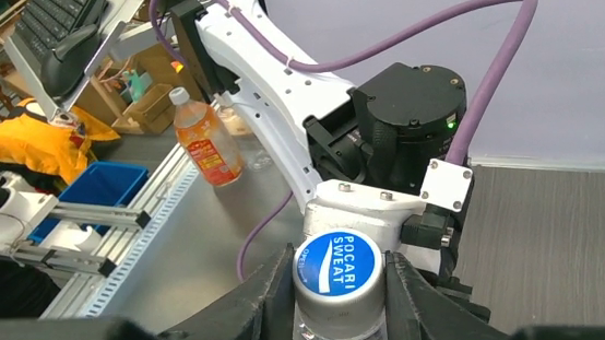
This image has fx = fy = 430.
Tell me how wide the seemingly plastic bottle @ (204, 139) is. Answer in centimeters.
Around 8.2 cm across.
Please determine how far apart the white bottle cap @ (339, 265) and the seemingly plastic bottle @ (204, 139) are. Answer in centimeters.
Roughly 71.3 cm.
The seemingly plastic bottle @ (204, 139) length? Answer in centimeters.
Somewhere around 20.3 cm.
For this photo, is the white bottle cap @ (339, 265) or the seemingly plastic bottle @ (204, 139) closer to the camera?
The white bottle cap sits closer.
